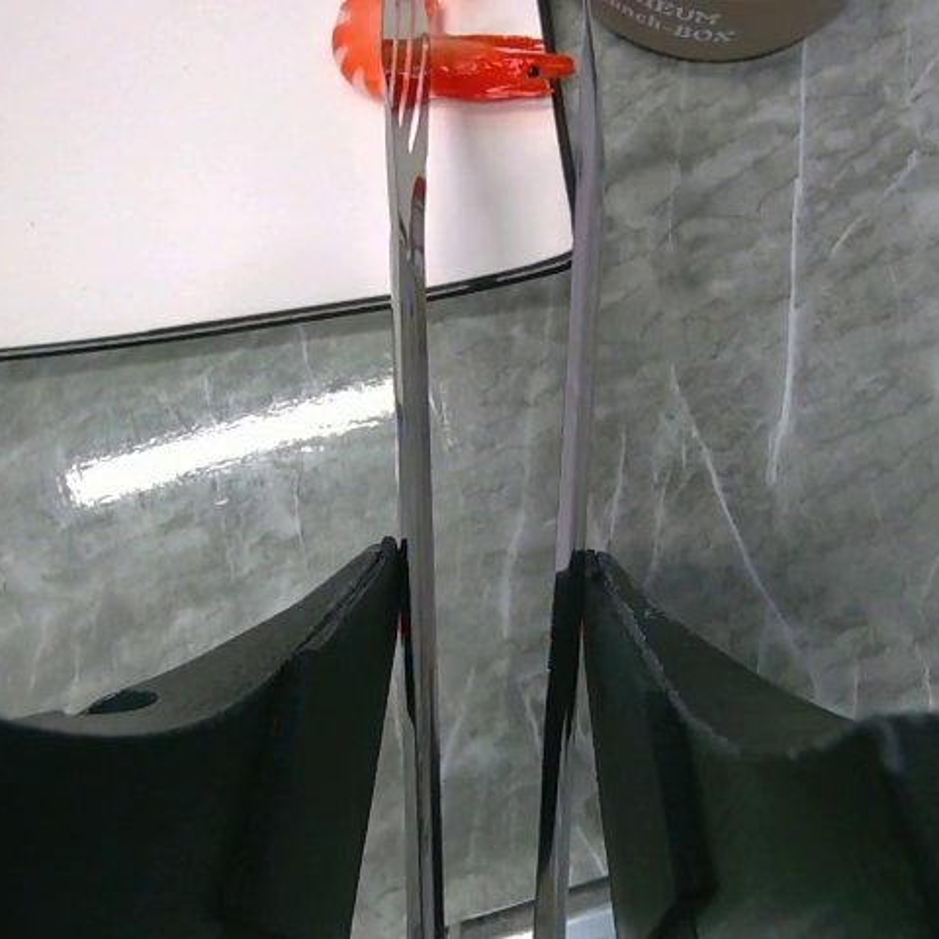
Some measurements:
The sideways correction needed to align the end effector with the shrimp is 0.9 centimeters to the left.
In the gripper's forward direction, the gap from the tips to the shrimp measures 14.9 centimeters.
